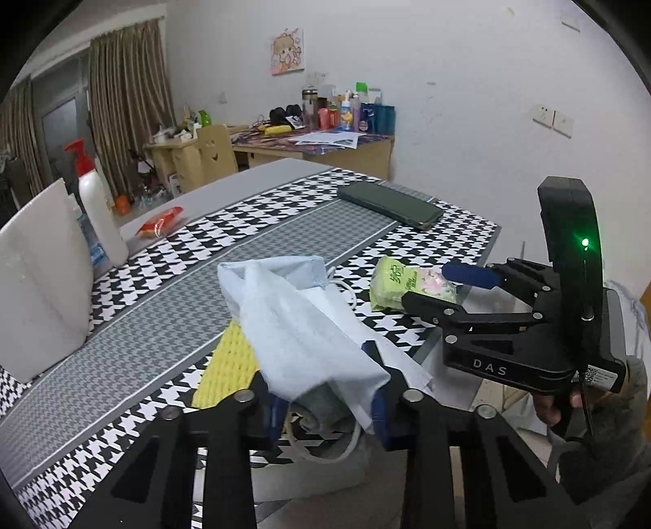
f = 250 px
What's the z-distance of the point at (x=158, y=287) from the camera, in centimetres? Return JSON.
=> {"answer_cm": 23.8}
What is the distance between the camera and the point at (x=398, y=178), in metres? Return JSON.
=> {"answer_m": 1.115}
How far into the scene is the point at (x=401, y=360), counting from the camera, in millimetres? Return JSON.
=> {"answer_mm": 132}
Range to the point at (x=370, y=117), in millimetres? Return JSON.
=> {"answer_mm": 943}
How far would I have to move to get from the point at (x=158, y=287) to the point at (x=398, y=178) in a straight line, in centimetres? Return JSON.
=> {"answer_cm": 114.9}
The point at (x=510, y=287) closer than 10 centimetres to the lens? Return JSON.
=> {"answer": false}
